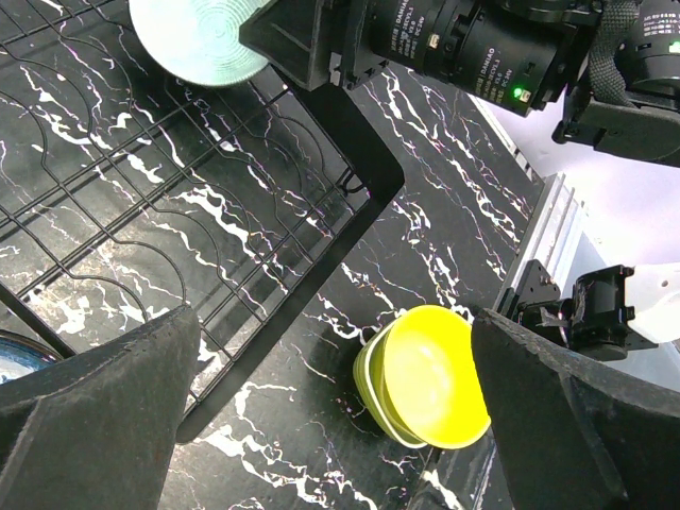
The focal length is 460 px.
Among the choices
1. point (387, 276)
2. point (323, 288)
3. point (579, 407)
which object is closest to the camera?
point (579, 407)

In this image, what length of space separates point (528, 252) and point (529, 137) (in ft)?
0.618

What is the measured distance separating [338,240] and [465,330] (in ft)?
0.463

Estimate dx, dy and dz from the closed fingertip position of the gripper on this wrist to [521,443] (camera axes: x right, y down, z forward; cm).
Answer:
(4.5, 2.6, -4.2)

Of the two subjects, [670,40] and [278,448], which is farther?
[278,448]

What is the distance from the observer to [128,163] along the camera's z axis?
33.9 cm

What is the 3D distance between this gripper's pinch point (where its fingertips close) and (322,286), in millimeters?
266

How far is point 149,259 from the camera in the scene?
1.086ft

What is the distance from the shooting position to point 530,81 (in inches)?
9.43

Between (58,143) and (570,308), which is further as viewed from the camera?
(570,308)

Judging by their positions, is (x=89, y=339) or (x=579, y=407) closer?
(x=579, y=407)

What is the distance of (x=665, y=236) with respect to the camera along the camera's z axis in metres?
0.716

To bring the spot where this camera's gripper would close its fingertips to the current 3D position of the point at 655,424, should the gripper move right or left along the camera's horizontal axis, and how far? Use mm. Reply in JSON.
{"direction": "right", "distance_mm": 46}

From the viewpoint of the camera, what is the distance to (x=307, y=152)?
44.0cm

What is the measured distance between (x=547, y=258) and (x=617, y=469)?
62.5cm

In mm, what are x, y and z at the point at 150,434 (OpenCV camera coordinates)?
(-46, 44, 111)

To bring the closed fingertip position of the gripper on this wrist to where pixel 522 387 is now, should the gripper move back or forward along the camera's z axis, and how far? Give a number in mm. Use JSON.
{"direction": "back", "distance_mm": 42}

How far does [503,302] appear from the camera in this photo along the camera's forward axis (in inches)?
22.16

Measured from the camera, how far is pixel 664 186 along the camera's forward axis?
2.181ft

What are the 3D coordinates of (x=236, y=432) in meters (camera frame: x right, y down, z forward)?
(-0.077, 0.132, 0.338)

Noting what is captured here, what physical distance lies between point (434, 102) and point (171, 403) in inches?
21.01

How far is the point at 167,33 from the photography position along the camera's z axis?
0.323 metres

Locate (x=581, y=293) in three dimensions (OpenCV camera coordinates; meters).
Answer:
(0.259, 0.042, 0.488)

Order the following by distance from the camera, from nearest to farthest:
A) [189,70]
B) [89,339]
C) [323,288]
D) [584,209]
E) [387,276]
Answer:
1. [89,339]
2. [189,70]
3. [323,288]
4. [387,276]
5. [584,209]

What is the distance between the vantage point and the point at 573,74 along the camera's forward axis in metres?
0.245

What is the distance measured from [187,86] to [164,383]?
324 mm

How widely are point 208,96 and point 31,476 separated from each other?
370mm
